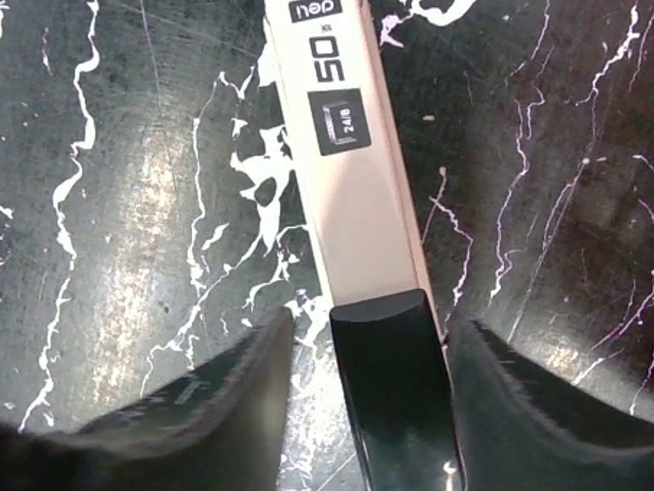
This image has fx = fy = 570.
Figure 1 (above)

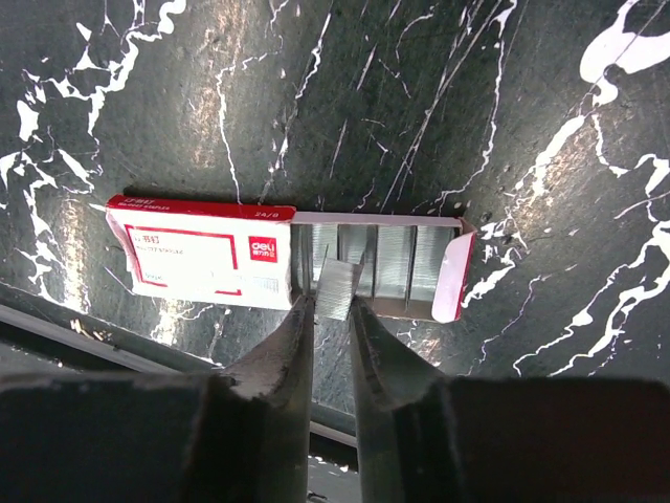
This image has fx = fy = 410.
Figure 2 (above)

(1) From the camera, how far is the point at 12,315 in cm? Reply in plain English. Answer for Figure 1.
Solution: Measured from the camera, the point at 12,315 is 20.2 cm away.
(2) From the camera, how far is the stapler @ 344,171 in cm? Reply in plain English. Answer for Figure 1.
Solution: The photo places the stapler @ 344,171 at a depth of 14.2 cm.
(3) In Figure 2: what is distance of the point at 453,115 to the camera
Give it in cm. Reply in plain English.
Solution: The camera is separated from the point at 453,115 by 12.2 cm.
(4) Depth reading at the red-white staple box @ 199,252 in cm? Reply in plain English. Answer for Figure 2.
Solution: The distance between the lens and the red-white staple box @ 199,252 is 14.8 cm.
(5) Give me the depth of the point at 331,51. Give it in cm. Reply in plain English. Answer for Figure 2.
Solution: The distance between the lens and the point at 331,51 is 11.7 cm.
